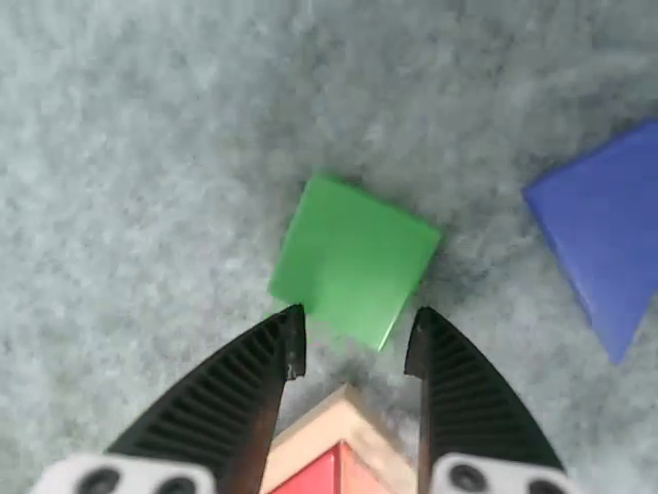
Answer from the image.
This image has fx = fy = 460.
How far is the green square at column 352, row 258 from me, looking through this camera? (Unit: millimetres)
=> about 122 millimetres
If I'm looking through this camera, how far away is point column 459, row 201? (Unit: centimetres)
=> about 12 centimetres
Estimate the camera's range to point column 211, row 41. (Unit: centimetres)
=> about 13 centimetres
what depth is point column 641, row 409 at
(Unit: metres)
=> about 0.12 metres
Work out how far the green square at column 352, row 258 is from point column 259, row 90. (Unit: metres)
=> about 0.05 metres
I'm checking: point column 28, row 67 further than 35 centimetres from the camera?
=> no
